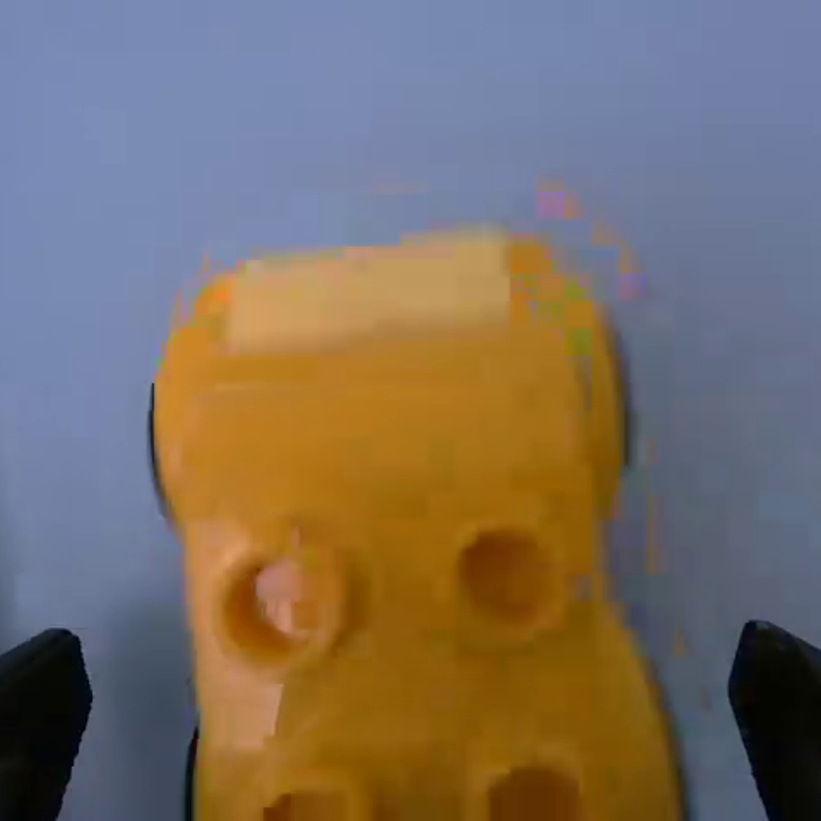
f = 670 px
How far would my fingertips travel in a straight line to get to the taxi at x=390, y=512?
41 millimetres.

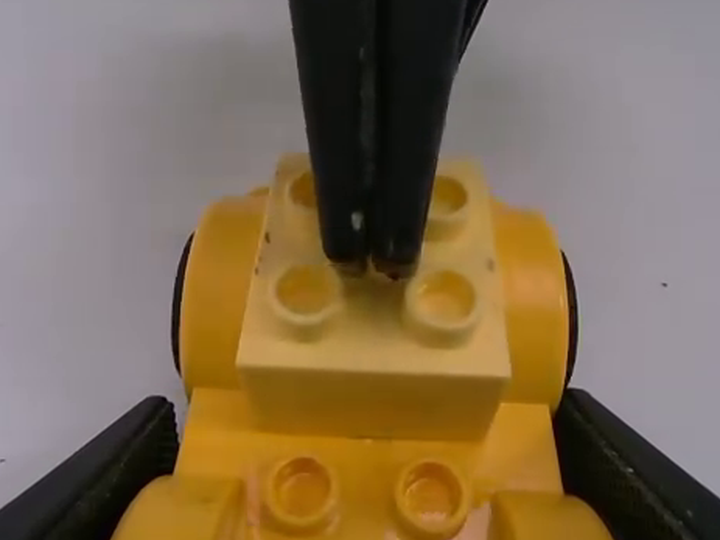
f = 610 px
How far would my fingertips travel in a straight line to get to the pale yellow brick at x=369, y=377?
25 millimetres.

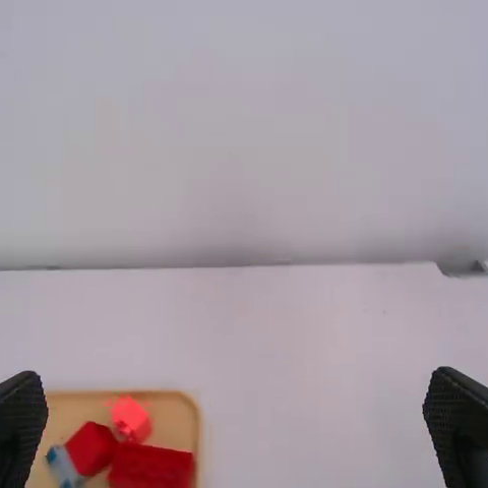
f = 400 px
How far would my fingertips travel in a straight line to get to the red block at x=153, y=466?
275 millimetres.

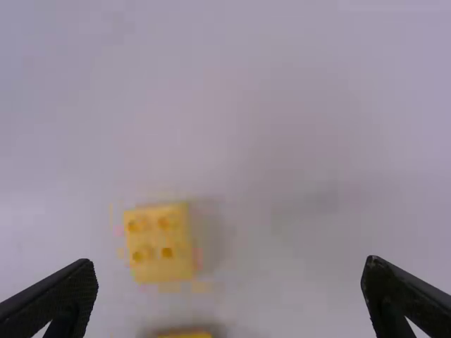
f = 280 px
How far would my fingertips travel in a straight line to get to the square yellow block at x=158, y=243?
56 millimetres.

